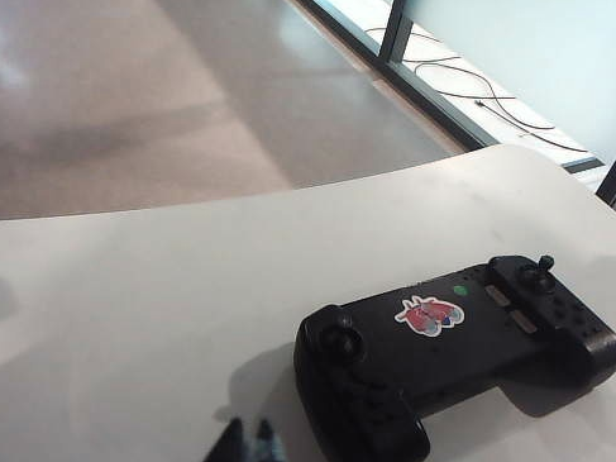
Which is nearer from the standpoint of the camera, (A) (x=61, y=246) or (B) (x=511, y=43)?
(A) (x=61, y=246)

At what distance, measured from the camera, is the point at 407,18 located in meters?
2.182

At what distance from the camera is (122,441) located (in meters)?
0.319

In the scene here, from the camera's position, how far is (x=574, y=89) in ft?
5.313

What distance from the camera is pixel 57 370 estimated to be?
342mm

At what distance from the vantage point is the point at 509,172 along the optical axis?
608 millimetres

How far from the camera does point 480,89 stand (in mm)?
2300

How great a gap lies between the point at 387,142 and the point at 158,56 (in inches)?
35.64

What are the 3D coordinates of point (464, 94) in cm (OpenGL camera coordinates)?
(61.6, 53.7, -224.7)

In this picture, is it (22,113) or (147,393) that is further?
(22,113)

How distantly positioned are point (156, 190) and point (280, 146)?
446 mm

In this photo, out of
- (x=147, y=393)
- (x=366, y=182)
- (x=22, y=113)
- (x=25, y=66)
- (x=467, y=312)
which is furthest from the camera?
(x=25, y=66)

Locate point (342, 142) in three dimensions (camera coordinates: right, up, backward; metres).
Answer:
(0.113, 0.293, -1.886)

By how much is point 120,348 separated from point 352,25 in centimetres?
236.8

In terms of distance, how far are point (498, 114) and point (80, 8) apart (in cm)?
170.0

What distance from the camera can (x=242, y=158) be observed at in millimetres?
1718

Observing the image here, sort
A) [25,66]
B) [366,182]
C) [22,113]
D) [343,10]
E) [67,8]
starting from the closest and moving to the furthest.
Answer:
[366,182]
[22,113]
[25,66]
[67,8]
[343,10]

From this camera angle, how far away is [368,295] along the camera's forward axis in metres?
0.436

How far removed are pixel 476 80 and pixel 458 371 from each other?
2.199 meters

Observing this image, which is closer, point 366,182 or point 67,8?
point 366,182

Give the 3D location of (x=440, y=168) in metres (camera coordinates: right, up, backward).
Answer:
(0.136, 0.064, -0.587)

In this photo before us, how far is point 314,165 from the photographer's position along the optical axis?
1.763 metres

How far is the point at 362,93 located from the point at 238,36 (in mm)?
596
